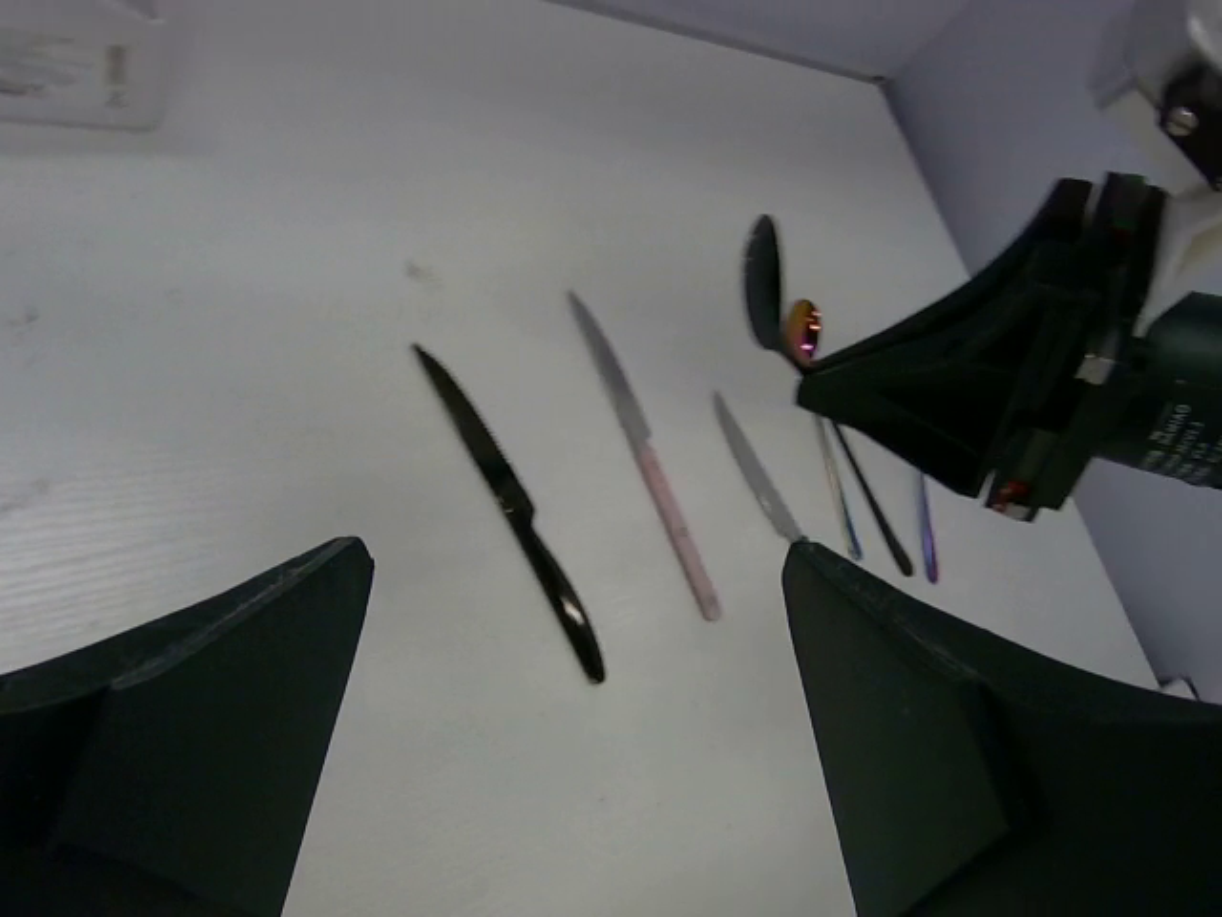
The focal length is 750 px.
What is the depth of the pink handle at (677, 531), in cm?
46.9
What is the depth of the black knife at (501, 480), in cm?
42.3
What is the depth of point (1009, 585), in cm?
62.9
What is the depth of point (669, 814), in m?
0.403
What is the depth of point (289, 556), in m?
0.353
